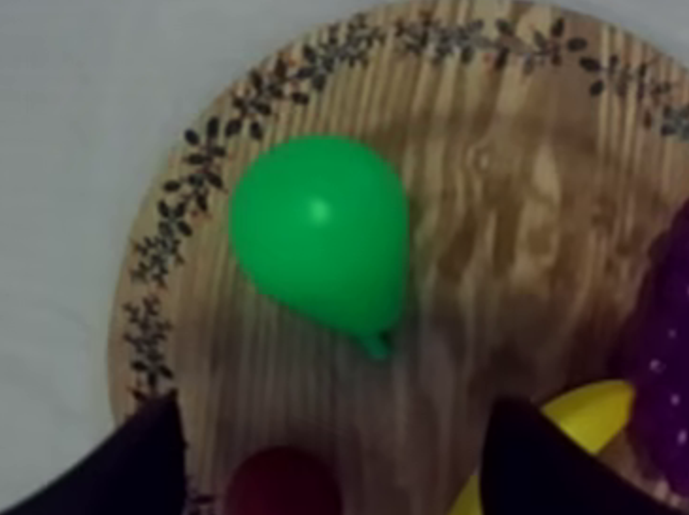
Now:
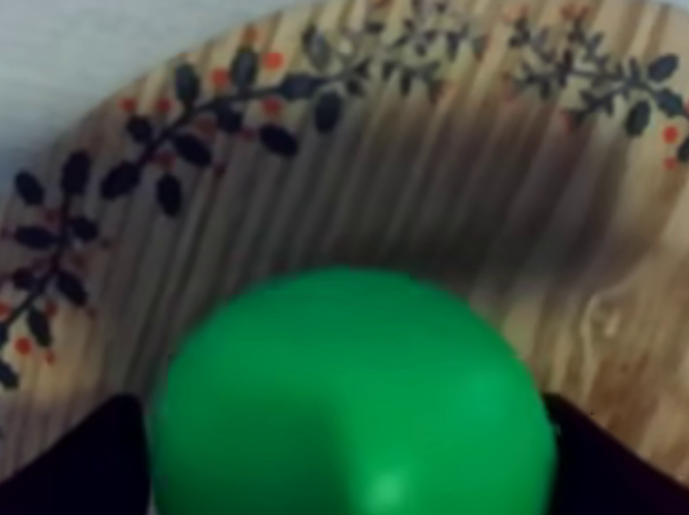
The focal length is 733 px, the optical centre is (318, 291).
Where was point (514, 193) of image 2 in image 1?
[413, 103]
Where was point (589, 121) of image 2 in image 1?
[442, 61]
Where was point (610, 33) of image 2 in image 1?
[444, 17]
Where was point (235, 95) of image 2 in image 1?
[278, 81]
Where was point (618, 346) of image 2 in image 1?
[490, 172]
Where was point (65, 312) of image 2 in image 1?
[213, 192]
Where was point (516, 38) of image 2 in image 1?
[398, 31]
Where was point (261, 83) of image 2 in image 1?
[289, 74]
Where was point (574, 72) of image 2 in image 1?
[430, 40]
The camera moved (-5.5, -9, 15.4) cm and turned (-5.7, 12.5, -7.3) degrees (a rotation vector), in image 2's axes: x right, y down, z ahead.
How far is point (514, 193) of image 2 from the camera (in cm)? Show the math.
In image 1: (413, 103)
Lens distortion: small
Without the rotation = (413, 103) rotated by (5.7, -12.5, 7.3) degrees = (282, 29)
Parallax in x = 282 − 514 = -232 px
Pixels from centre = 282 − 318 = -36 px
Depth = (focal length × move right − pixels from centre × move ahead) / parallax = (733 × (-5.5) − (-36) × 15.4) / (-232) = (-4031.5 − (-554.4)) / (-232) = -3477.1 / (-232) = 15.0 cm
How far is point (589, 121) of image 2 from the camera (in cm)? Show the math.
In image 1: (442, 61)
Lens distortion: too large to triangulate
Depth ≈ 14.5 cm
